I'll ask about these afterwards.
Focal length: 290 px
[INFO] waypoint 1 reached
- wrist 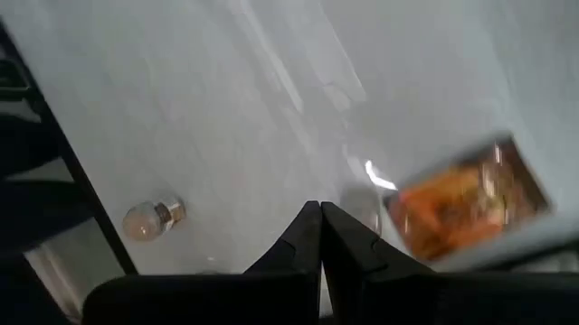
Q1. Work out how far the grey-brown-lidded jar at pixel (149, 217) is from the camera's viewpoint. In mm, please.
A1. Approximately 300 mm.

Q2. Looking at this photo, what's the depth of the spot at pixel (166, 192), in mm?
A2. Maybe 352 mm.

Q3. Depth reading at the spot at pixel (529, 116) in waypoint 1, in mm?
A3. About 250 mm.

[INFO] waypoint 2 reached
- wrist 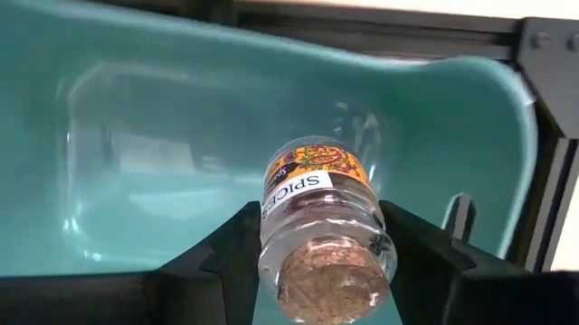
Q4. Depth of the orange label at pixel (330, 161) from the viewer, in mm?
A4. Approximately 93 mm.

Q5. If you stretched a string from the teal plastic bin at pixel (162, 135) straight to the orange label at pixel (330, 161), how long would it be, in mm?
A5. Around 108 mm, point to point.

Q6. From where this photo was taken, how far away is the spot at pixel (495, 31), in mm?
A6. Looks like 149 mm.

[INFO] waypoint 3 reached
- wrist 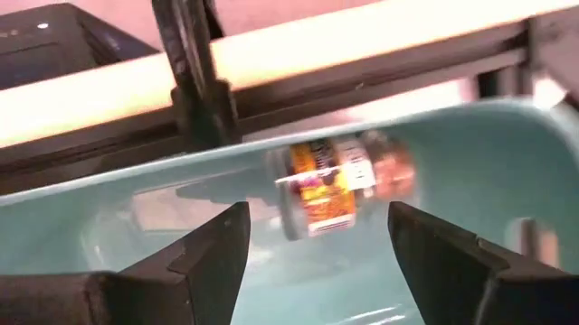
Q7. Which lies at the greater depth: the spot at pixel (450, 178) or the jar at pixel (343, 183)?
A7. That's the spot at pixel (450, 178).

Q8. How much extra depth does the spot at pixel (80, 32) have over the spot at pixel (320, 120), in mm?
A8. The spot at pixel (80, 32) is farther by 298 mm.

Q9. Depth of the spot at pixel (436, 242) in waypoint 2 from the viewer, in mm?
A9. I'd say 72 mm.

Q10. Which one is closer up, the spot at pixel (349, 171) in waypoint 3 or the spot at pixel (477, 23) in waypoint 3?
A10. The spot at pixel (349, 171) in waypoint 3 is closer.

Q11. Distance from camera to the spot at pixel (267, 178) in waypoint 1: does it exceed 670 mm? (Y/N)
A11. N

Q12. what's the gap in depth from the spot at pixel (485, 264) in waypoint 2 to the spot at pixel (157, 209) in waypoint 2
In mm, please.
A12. 107 mm, approximately.

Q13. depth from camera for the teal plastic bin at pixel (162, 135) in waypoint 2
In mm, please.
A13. Close to 160 mm.

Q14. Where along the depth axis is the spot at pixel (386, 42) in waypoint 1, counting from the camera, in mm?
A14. 268 mm, roughly.

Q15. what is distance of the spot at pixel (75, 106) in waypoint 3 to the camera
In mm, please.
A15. Depth: 128 mm.

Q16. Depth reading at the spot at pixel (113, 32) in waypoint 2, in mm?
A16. 117 mm from the camera.

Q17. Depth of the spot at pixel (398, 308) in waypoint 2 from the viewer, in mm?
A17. It's 86 mm away.

